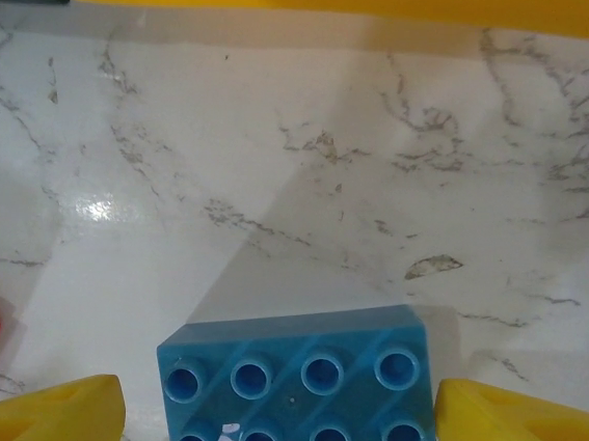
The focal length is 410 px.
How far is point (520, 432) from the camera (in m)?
0.066
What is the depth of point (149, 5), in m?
0.112
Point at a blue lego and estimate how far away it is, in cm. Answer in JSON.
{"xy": [317, 387], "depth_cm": 9.0}
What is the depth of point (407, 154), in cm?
10.6
